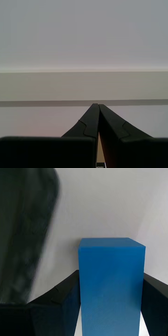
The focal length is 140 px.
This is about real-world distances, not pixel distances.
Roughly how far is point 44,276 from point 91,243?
2.37 inches

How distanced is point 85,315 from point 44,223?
2.92 inches

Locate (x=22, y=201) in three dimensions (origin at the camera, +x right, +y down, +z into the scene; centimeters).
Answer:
(-4.6, -3.8, 10.6)

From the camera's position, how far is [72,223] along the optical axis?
0.360 ft

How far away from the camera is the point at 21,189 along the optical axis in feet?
0.341

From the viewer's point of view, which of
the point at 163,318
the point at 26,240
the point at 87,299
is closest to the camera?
the point at 163,318

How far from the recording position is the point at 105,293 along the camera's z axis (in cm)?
8.5

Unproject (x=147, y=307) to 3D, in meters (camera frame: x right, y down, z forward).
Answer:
(0.038, 0.032, 0.077)

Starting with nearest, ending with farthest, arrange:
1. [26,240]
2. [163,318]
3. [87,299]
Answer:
1. [163,318]
2. [87,299]
3. [26,240]

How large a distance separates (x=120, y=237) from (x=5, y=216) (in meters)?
0.092

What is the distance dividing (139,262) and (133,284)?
0.014m

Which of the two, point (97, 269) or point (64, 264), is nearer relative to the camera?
point (97, 269)

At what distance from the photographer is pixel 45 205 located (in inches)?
4.18

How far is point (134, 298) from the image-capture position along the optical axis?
85 millimetres

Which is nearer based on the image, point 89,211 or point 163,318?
point 163,318

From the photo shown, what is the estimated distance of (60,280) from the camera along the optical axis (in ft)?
0.414

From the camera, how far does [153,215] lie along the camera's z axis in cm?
10.3

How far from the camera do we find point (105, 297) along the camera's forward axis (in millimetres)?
86

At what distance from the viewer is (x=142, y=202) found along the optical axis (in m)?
0.101

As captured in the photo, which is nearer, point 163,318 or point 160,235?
point 163,318

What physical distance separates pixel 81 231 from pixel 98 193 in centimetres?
3.2

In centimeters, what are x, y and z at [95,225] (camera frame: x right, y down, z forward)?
(0.9, -2.1, 10.9)

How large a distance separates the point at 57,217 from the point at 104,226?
3.8 cm
